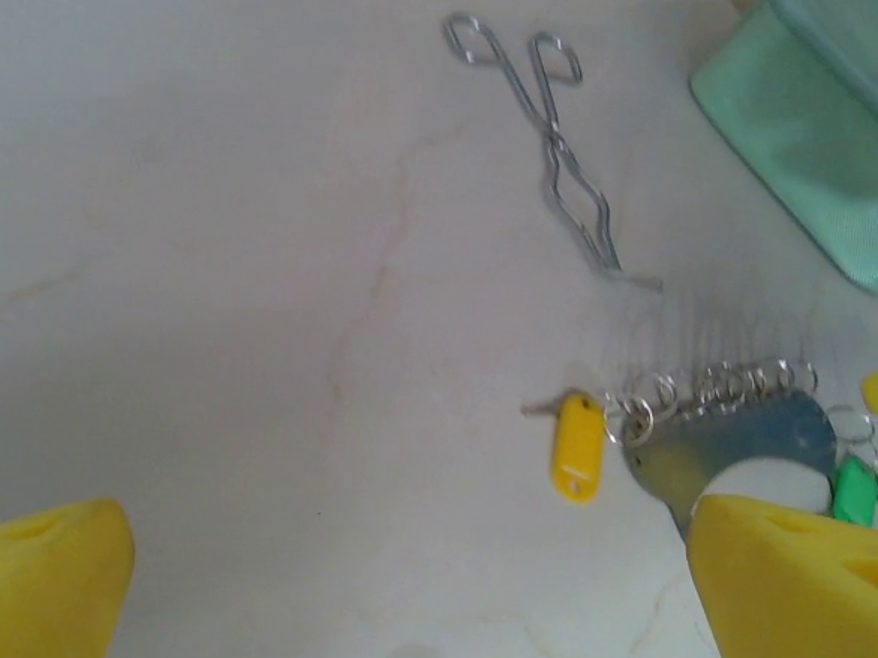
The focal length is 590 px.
What lateral direction in this image must the green tag near (856, 487) travel to become aligned with the gripper?
left
Is the claw hovering to the left of the small yellow tag near (580, 424)?
yep
